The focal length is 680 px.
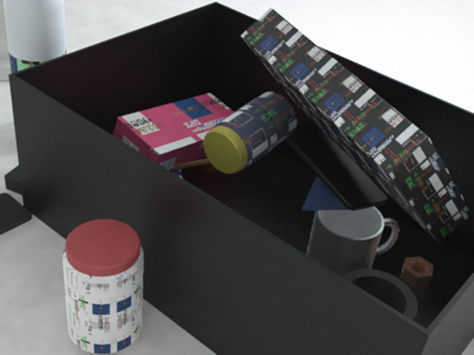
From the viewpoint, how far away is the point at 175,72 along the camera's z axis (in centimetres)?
111.8

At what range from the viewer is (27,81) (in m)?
0.89

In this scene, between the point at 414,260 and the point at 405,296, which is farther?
the point at 414,260

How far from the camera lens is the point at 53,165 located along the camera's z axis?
2.895 ft

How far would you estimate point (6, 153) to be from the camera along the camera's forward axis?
1095 mm

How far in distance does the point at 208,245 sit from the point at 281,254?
10.3 centimetres

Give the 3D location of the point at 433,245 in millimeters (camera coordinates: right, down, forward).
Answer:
(295, 102, 1012)

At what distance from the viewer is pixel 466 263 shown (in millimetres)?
986

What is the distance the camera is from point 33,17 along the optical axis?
0.99 meters

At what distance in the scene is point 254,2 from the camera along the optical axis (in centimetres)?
171.0

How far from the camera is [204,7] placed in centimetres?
109.8

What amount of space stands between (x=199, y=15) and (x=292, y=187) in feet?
1.04

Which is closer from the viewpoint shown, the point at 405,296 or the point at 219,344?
the point at 219,344

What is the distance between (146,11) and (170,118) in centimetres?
68.7

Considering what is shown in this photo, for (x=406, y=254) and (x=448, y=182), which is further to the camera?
(x=406, y=254)

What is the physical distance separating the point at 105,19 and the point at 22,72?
0.71 meters

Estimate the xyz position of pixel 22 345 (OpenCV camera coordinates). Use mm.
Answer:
(-252, 198, 795)
